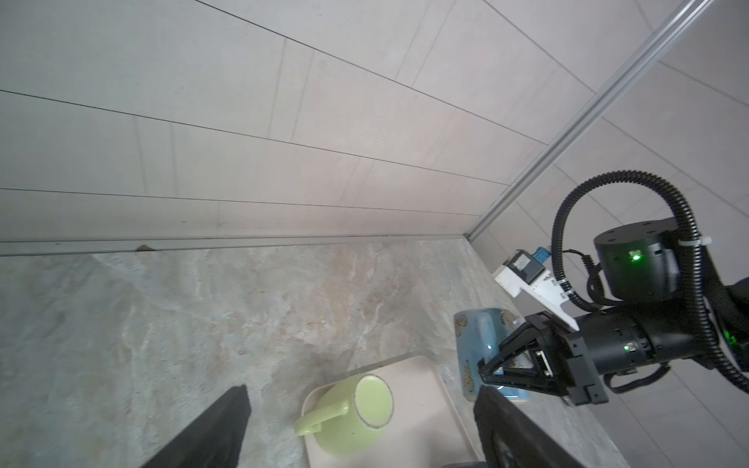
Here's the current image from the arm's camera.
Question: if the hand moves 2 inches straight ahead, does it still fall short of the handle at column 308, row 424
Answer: Yes

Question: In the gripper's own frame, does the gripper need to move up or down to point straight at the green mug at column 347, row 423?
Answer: Down

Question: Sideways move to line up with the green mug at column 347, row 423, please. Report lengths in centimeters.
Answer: 1.4 centimeters left

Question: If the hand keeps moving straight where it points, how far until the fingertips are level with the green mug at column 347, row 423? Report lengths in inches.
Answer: Approx. 5.1 inches

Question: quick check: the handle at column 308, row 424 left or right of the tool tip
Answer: Left

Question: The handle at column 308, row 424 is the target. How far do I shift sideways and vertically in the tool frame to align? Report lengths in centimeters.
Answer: 6.3 centimeters left, 23.8 centimeters down

